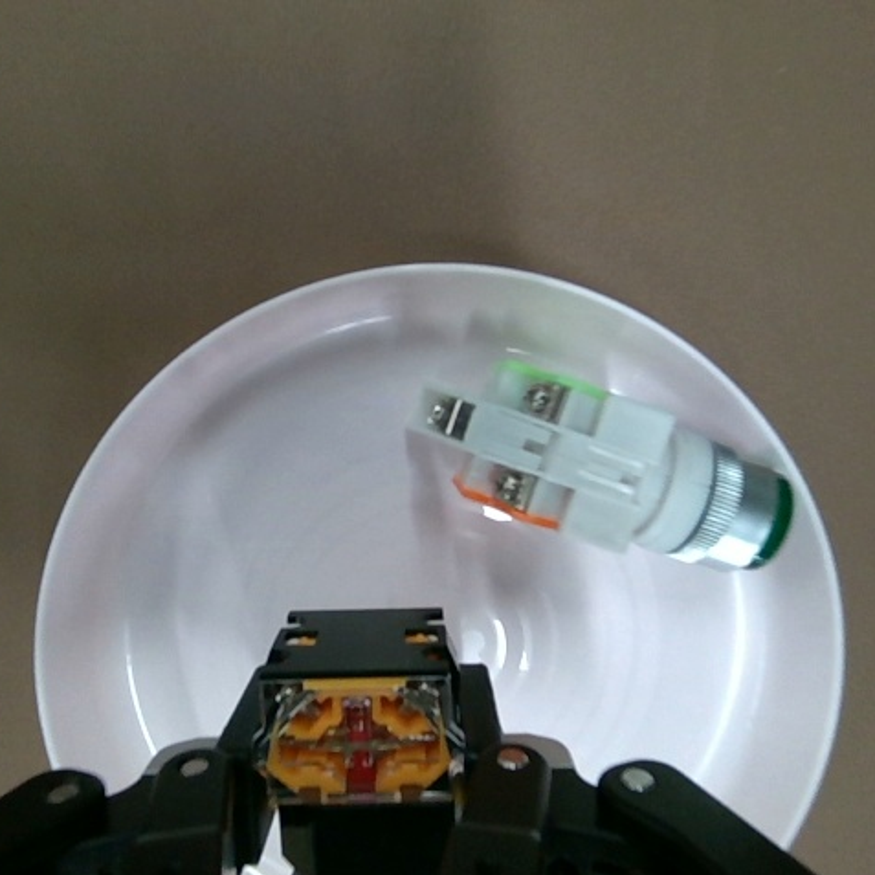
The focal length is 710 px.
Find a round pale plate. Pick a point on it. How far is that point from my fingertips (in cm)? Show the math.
Where the fingertips would meet: pixel (370, 701), depth ≈ 16.4 cm
Round pale plate: pixel (259, 487), depth ≈ 16.9 cm
Forward = object depth - fingertip depth = 16.9 - 16.4 = 0.5 cm
Right of the fingertips ≈ -2.7 cm
Down from the fingertips ≈ -4.9 cm
Total distance = √(forward² + right² + down²) = √(0.5² + (-2.7)² + (-4.9)²) = 5.6 cm
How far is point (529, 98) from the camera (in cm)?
16.4
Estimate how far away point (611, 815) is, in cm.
10.4
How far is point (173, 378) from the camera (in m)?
0.16
